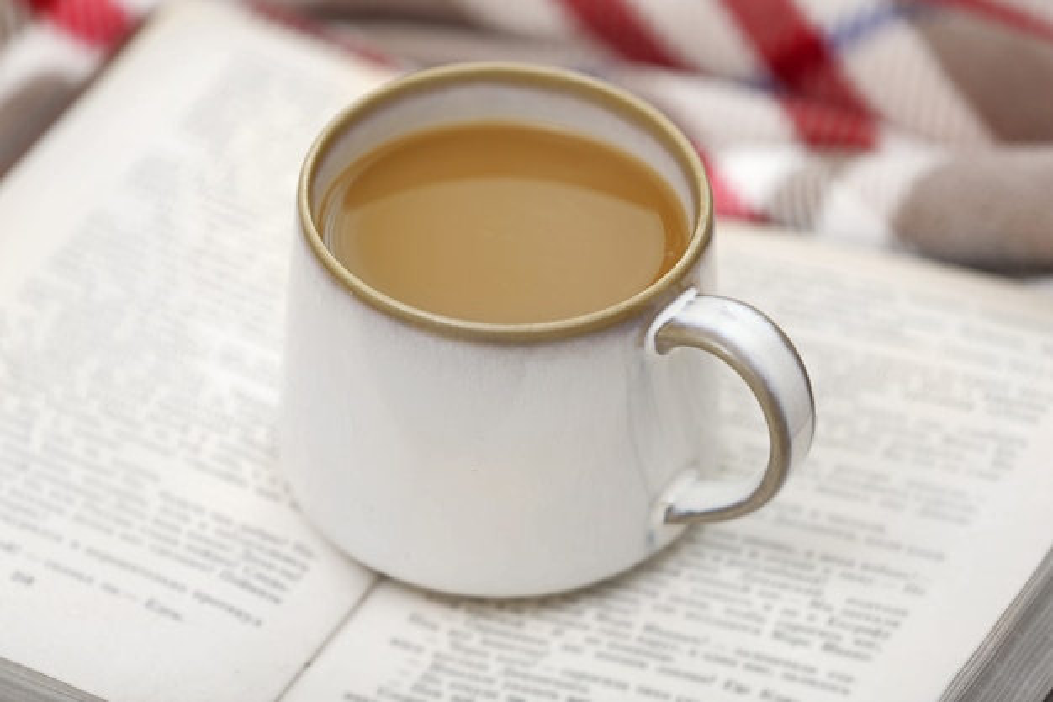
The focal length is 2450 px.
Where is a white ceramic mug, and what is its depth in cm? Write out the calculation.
Pixel: (522, 393)
Endpoints: (290, 287), (779, 483)
Size in the image = sqrt((779 - 290)^2 + (483 - 287)^2) = 527 px
Physical size ≈ 10.7 cm
Distance from the camera = focal length * physical size / size in the image = 2450 * 10.7 / 527 = 49.7 cm
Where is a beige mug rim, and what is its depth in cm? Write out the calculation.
Pixel: (530, 79)
Endpoints: (298, 191), (712, 204)
Size in the image = sqrt((712 - 298)^2 + (204 - 191)^2) = 414 px
Physical size ≈ 8.6 cm
Distance from the camera = focal length * physical size / size in the image = 2450 * 8.6 / 414 = 50.9 cm
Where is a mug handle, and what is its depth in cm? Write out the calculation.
Pixel: (762, 381)
Endpoints: (734, 300), (749, 510)
Size in the image = sqrt((749 - 734)^2 + (510 - 300)^2) = 211 px
Physical size ≈ 4.1 cm
Distance from the camera = focal length * physical size / size in the image = 2450 * 4.1 / 211 = 47.6 cm
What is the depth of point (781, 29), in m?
0.668
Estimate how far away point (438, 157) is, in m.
0.530
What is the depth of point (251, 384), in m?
0.567
